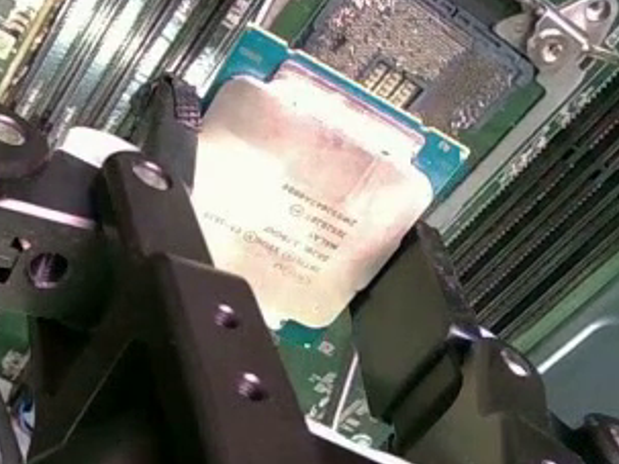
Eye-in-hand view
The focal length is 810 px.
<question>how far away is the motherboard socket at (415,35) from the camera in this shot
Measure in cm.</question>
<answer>From where the picture was taken, the motherboard socket at (415,35) is about 19.7cm away.</answer>
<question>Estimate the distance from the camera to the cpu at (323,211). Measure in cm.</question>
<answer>The cpu at (323,211) appears at a camera distance of 15.0cm.</answer>
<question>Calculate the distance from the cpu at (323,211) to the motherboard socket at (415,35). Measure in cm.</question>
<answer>In the real scene, the cpu at (323,211) and the motherboard socket at (415,35) are separated by 6.8cm, point to point.</answer>
